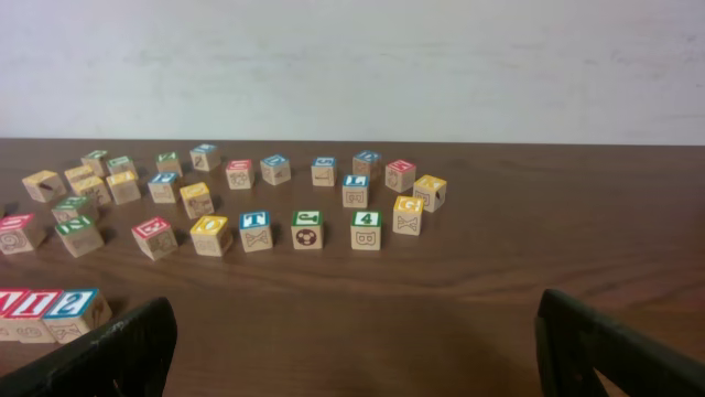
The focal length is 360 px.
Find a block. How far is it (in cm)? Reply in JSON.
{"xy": [79, 312], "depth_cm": 27.2}
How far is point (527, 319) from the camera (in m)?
0.292
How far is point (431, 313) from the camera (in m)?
0.300
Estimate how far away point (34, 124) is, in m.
0.664
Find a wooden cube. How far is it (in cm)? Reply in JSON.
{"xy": [79, 235], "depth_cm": 36.9}
